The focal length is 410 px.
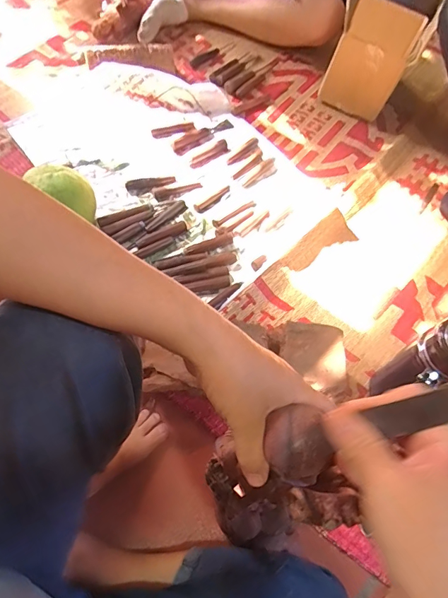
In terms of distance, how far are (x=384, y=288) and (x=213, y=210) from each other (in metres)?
0.380

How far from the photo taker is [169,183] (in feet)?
3.007

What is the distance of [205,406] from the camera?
2.196 feet

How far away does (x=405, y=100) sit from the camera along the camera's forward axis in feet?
3.745

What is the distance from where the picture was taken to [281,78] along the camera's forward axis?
1.133 meters

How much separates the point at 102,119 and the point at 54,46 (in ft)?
0.937

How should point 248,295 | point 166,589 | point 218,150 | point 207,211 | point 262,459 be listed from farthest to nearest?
point 218,150 → point 207,211 → point 248,295 → point 166,589 → point 262,459

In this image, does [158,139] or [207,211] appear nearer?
[207,211]

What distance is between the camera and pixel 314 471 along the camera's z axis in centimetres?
26.3

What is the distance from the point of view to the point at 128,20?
3.726 feet

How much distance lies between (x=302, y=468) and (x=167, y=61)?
3.425 feet

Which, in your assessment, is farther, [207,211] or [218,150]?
[218,150]

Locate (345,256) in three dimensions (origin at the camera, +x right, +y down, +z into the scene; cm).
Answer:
(24.7, -8.0, 87.1)

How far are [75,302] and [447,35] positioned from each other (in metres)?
0.947

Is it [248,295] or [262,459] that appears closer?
[262,459]

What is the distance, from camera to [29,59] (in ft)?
3.569

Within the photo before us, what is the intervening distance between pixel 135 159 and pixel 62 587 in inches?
32.70

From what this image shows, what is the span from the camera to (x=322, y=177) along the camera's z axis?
977mm

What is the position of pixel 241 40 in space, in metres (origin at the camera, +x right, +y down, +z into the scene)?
(0.040, -0.661, 1.188)

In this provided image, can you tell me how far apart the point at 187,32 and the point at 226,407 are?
120.7 cm

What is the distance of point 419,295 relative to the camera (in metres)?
0.845

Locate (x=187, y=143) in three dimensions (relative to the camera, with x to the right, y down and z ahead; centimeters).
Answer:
(-8.5, -34.0, 97.9)

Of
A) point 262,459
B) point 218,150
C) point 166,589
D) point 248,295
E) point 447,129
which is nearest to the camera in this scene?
point 262,459
